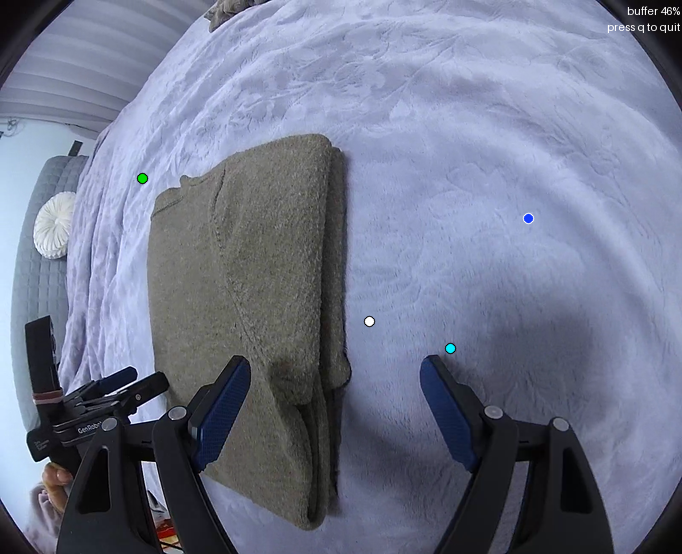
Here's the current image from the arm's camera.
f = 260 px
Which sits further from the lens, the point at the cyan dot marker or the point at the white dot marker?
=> the point at the white dot marker
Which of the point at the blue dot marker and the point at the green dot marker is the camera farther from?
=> the point at the green dot marker
